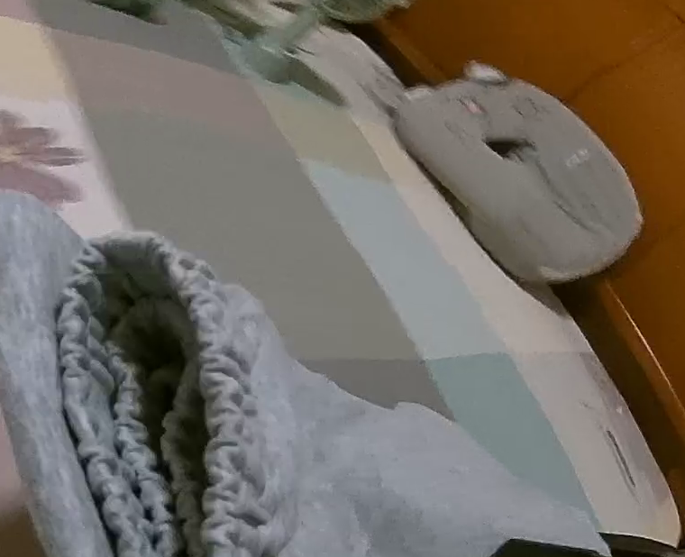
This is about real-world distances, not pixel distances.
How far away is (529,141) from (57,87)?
670 mm

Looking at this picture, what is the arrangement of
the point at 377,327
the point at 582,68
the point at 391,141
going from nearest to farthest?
the point at 377,327 → the point at 391,141 → the point at 582,68

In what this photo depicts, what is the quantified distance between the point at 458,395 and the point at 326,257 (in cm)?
15.9

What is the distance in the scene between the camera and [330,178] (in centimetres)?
67.3

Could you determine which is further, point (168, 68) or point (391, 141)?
point (391, 141)

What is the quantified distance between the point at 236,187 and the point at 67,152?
15.1 centimetres

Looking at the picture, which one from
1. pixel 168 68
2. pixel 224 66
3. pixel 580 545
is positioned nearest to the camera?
pixel 580 545

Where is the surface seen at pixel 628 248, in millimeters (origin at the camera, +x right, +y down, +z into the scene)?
(427, -60, 934)

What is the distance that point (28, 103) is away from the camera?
0.434 metres

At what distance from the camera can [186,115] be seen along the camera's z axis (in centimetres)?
56.5

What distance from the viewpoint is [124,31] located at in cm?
60.6

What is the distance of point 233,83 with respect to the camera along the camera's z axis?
0.680 meters

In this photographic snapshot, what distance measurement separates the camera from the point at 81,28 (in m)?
0.561

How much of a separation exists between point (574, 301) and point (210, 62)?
2.000ft

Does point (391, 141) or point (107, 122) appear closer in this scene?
point (107, 122)

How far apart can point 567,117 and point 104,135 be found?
711mm

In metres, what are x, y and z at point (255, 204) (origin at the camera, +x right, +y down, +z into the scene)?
(-0.068, -0.060, 0.537)

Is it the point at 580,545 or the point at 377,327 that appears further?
the point at 377,327

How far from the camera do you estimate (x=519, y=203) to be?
0.844m

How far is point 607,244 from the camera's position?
862 millimetres

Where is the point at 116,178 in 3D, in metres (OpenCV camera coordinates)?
(-0.151, -0.072, 0.438)

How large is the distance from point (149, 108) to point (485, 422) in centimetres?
38.6

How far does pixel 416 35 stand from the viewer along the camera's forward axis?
1.189 metres
